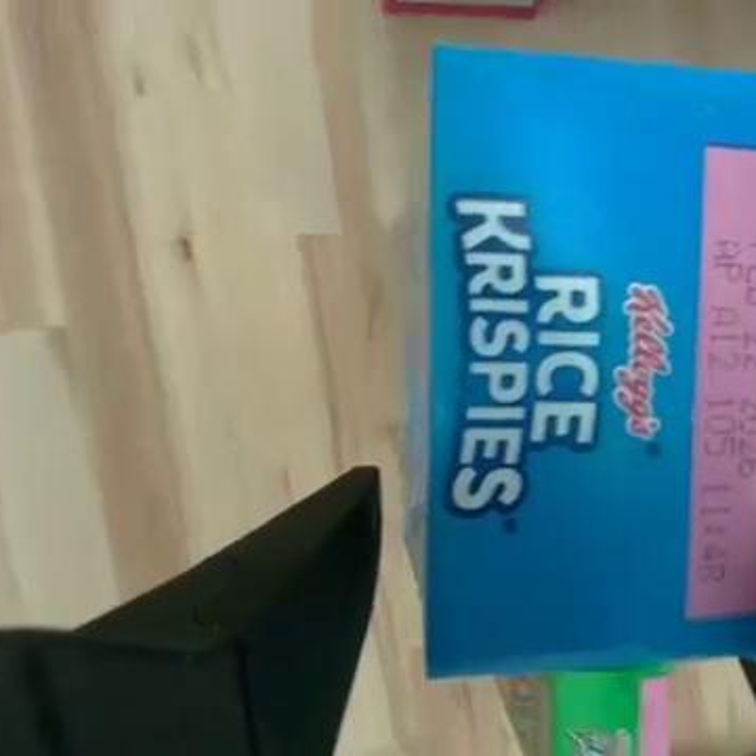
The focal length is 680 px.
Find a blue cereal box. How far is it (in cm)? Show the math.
Pixel: (614, 166)
Edges: (585, 666), (618, 65)
Span in the image = √((618 - 585)² + (666 - 65)²) = 602 px
True span ≈ 6.9 cm
Depth = focal length × true span / span in the image = 680 × 6.9 / 602 = 7.8 cm
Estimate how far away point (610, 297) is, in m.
0.08
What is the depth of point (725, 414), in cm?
7.9
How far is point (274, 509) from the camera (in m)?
0.33
